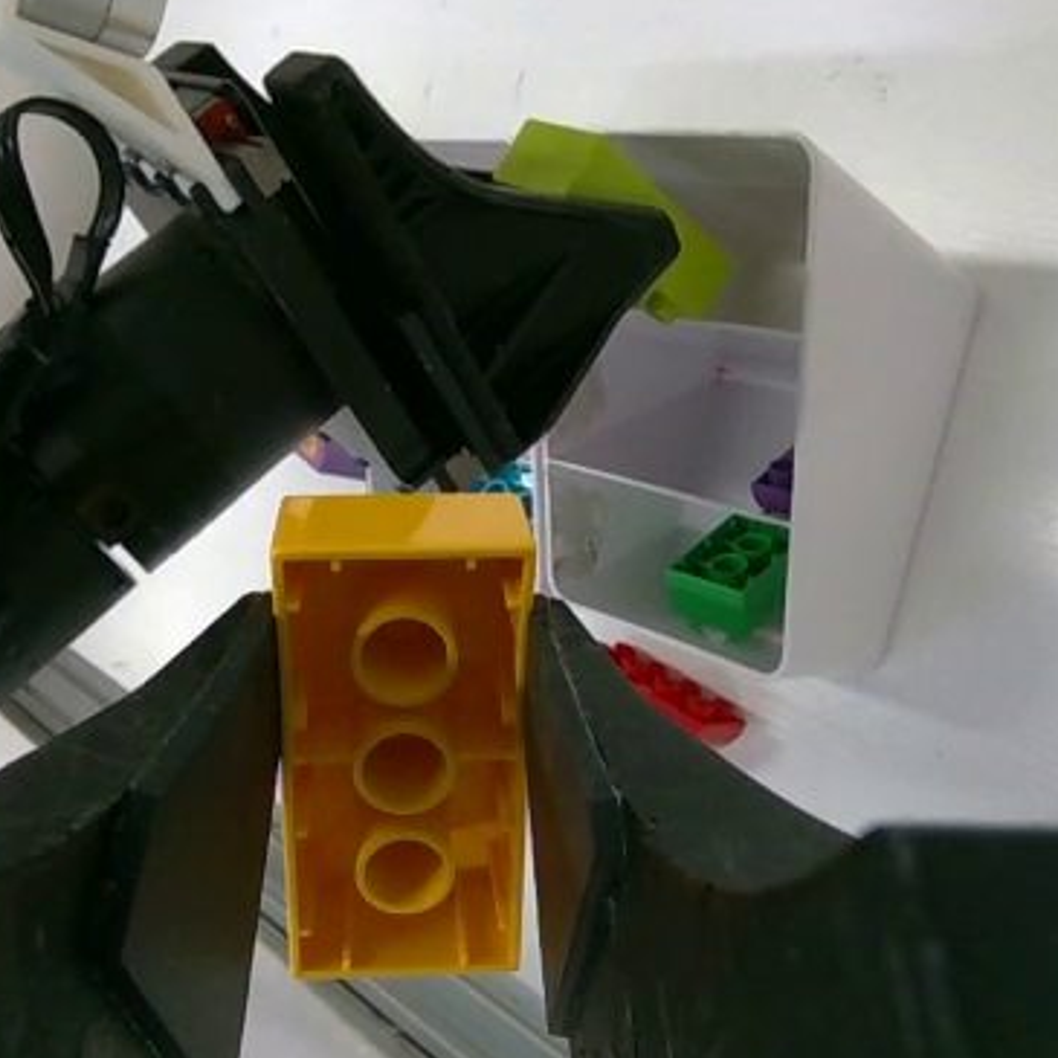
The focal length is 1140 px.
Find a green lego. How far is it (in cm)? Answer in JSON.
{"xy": [729, 578], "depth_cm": 39.3}
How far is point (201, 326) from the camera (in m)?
0.226
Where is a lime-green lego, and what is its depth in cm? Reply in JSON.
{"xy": [555, 157], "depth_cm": 29.9}
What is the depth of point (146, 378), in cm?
22.4
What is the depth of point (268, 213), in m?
0.214
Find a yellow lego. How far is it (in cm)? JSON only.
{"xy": [401, 586], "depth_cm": 13.7}
